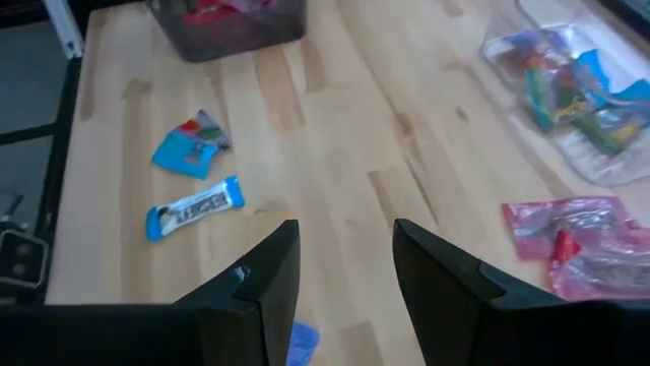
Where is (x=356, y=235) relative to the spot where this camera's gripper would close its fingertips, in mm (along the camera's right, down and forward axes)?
(20, 32, 200)

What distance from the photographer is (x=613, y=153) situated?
1.084 feet

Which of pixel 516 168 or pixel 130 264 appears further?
pixel 516 168

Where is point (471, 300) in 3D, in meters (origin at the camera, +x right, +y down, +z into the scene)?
(0.028, 0.023, 0.062)

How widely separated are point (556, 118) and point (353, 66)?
235mm

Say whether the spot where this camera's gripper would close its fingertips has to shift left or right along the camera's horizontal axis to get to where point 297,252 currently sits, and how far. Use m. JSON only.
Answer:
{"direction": "left", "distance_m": 0.018}

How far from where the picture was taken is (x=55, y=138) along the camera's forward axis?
385 millimetres

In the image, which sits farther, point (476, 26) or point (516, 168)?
point (476, 26)

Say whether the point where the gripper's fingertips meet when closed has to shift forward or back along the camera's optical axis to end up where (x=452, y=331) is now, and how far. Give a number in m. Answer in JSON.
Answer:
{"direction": "back", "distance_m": 0.039}

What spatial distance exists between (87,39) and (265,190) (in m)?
0.388

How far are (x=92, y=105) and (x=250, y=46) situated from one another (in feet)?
0.696

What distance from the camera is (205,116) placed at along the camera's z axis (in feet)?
1.265

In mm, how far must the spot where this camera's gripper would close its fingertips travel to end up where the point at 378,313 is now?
192

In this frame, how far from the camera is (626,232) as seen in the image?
11.59 inches

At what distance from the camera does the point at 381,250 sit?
0.988 ft

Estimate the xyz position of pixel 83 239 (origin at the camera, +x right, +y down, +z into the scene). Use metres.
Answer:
(-0.235, 0.057, 0.320)

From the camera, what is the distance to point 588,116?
34.4cm

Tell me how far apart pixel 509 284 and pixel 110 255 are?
34.6 cm

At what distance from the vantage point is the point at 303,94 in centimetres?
40.2

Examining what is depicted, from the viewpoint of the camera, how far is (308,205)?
327 mm

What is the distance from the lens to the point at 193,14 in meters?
0.471

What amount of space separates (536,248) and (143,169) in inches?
15.74

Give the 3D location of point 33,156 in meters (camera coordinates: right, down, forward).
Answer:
(-0.341, -0.030, 0.382)

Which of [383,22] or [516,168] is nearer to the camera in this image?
[516,168]

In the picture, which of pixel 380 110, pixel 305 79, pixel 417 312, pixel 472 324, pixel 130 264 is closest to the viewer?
pixel 472 324

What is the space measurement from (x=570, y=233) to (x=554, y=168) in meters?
0.072

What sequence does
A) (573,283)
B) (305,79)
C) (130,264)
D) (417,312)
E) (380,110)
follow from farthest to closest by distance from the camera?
(305,79) > (380,110) > (130,264) > (573,283) > (417,312)
